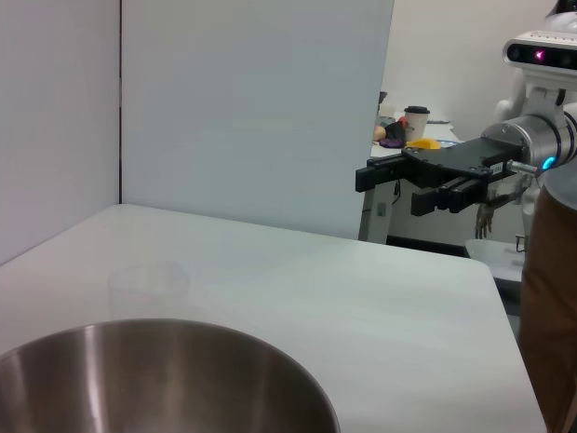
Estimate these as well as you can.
How far does the camera sit from the cluttered desk at 444,133, in millimetres? 2195 millimeters
The spot at 426,345 or the spot at 250,134: which one is nearer the camera? the spot at 426,345
distance the cluttered desk at 444,133 and the spot at 304,98
In millimetres, please. 1477 millimeters
How far is the spot at 349,7 from me, looking through this camera, in millimetres? 794 millimeters
The spot at 304,98 is further than the spot at 161,347 by how much, in millimetres? 430 millimeters
Length of the straight line joining the spot at 551,265 and the spot at 426,345, in millimetres? 764 millimeters
